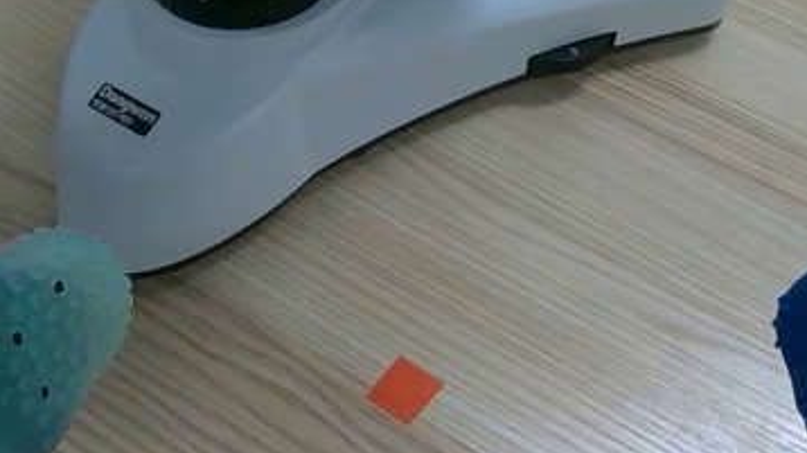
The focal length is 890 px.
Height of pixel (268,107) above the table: 0.061 metres
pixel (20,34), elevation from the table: 0.000 metres
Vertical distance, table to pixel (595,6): 0.039 metres
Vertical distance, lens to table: 0.280 metres
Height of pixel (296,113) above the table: 0.053 metres
